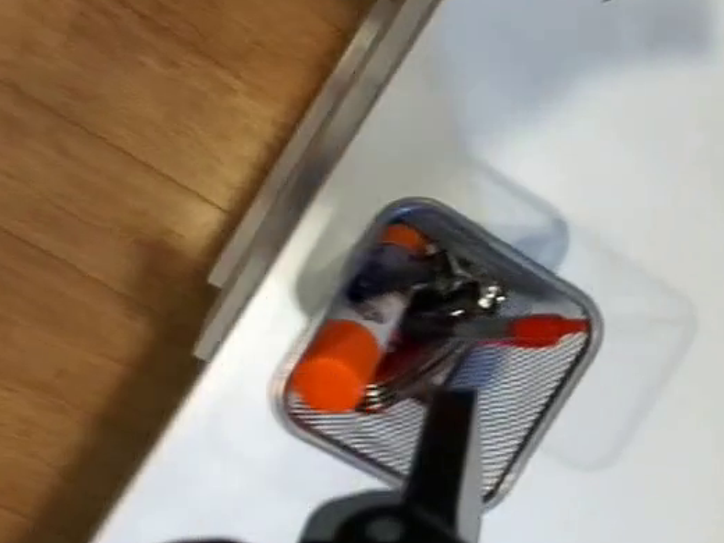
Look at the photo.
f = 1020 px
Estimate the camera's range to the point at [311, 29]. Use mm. Around 1187 millimetres
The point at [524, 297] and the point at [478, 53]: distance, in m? Around 0.120 metres
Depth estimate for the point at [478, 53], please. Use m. Around 0.469 metres
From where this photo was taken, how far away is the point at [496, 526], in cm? Around 50.4 centimetres
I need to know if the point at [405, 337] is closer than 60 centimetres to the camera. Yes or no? Yes
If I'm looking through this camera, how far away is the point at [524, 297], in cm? Around 42.4 centimetres
